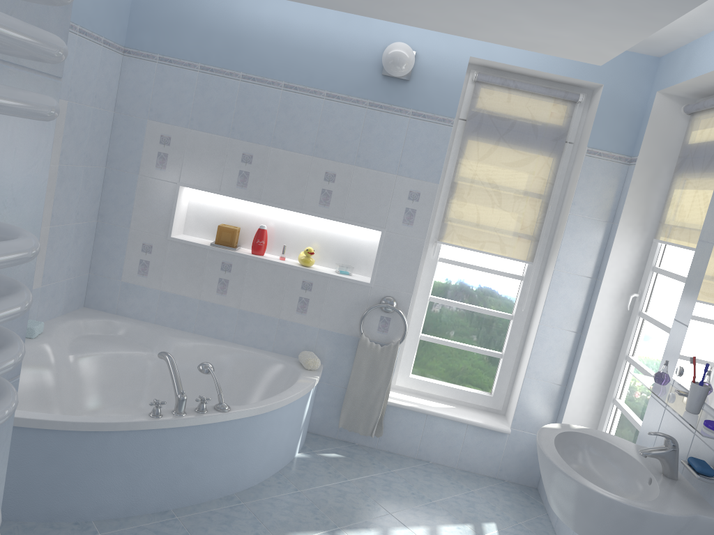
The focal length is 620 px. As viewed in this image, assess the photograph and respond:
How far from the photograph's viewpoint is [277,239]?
3.90 m

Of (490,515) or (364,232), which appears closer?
(490,515)

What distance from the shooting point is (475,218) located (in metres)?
3.76

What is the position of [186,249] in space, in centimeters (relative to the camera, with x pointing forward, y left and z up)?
(377, 104, 11)

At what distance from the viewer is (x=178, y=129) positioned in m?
3.67

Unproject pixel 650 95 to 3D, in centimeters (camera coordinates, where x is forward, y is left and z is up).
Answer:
(340, -162, 95)

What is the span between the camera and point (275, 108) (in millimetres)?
3606

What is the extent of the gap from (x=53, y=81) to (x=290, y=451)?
9.86 feet

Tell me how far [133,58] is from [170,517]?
2.55 metres

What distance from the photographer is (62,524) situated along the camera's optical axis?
251cm

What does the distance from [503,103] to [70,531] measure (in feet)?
10.1

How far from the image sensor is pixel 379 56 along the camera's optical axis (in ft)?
11.5

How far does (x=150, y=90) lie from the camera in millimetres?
3654

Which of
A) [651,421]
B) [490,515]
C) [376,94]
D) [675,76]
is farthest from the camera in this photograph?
[376,94]

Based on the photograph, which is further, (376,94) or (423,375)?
(423,375)

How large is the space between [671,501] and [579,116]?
237cm

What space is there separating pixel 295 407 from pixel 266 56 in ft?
6.55

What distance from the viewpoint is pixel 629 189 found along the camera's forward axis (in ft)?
11.2

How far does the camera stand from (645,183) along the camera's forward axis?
339cm

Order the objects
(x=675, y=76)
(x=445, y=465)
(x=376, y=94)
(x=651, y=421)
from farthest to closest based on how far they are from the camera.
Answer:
1. (x=445, y=465)
2. (x=376, y=94)
3. (x=675, y=76)
4. (x=651, y=421)

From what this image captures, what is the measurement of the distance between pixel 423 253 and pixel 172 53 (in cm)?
191

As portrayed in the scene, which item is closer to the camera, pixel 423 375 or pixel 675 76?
pixel 675 76

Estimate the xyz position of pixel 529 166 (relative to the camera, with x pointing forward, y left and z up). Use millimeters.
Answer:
(3692, -1030, 606)
